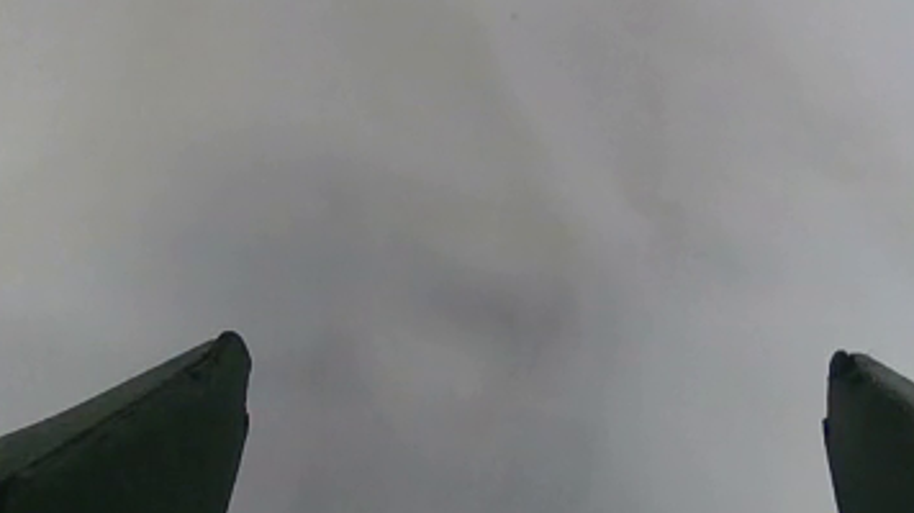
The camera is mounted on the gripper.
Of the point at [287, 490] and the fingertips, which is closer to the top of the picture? The fingertips.
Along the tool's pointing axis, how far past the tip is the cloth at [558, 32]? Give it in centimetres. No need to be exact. 12 cm.
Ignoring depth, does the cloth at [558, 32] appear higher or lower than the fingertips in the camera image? Higher.
